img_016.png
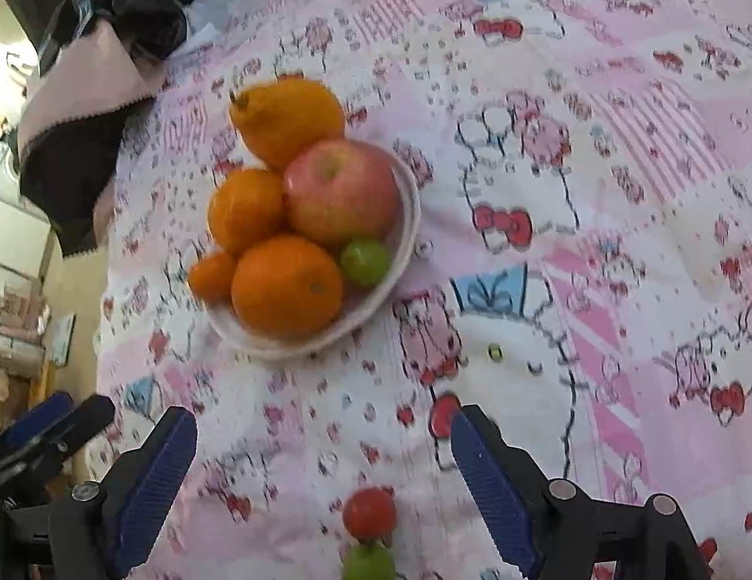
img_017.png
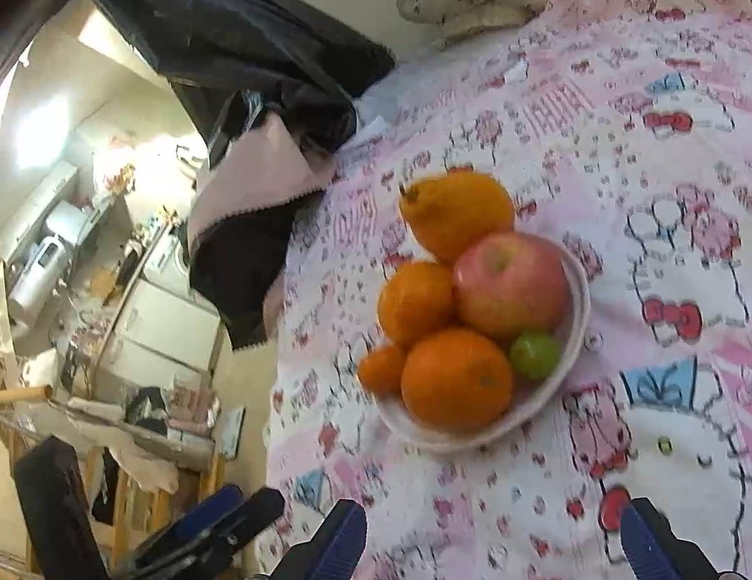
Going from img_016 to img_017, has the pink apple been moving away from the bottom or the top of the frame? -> the top
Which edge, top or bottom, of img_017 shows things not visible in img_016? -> top
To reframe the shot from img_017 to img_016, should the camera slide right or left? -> right
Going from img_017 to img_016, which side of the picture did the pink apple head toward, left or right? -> left
